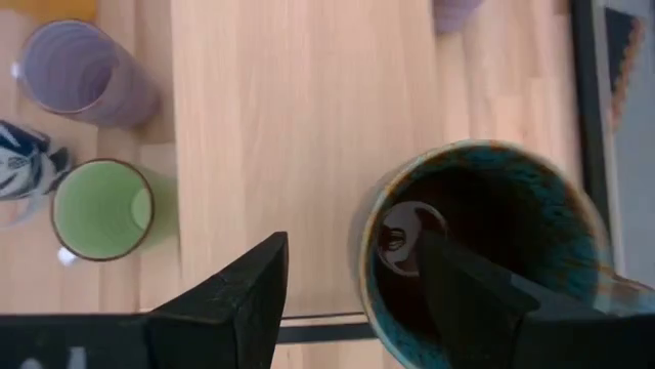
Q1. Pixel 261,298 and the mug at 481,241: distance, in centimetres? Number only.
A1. 16

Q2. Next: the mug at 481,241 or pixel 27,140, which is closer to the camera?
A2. mug at 481,241

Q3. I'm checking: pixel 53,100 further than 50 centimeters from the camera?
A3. No

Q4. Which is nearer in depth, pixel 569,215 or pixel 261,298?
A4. pixel 261,298

